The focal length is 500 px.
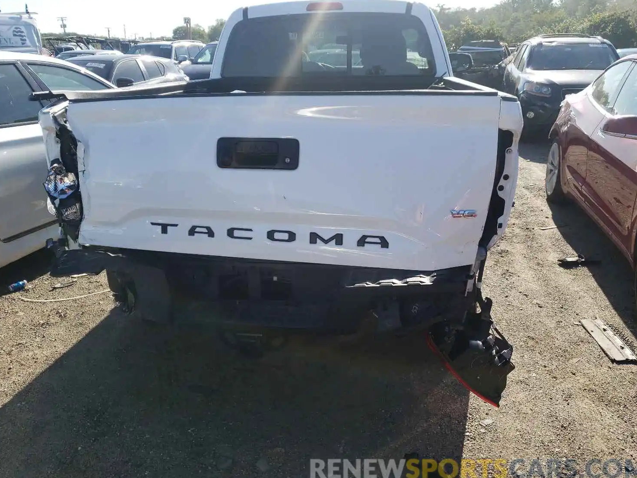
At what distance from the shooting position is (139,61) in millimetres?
8695

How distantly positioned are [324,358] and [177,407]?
36.8 inches

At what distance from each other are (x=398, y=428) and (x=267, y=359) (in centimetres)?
96

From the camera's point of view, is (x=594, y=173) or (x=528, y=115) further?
(x=528, y=115)

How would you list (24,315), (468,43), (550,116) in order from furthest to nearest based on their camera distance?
(468,43)
(550,116)
(24,315)

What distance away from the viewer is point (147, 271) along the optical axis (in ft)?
8.22

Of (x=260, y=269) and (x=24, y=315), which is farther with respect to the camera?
(x=24, y=315)

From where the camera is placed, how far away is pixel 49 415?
2.73 m

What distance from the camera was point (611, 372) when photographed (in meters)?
3.05

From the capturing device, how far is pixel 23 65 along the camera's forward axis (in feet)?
14.2

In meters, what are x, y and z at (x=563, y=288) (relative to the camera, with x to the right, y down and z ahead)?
(1.99, 0.40, 4.08)

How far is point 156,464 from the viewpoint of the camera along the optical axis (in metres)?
2.40

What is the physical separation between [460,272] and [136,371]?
2.04 m

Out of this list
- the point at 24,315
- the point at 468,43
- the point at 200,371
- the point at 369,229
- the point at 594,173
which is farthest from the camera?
the point at 468,43

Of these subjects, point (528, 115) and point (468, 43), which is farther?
point (468, 43)

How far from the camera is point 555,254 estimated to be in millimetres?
4702

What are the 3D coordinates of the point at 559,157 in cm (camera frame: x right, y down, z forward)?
(266, -89, 554)

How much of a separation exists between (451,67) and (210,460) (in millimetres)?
3482

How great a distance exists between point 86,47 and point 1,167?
20222mm

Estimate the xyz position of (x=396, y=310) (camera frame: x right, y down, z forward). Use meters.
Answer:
(0.38, 0.35, 2.43)

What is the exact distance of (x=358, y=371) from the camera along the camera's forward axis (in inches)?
121

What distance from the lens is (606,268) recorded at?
4.40 m

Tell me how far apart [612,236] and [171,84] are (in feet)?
12.0
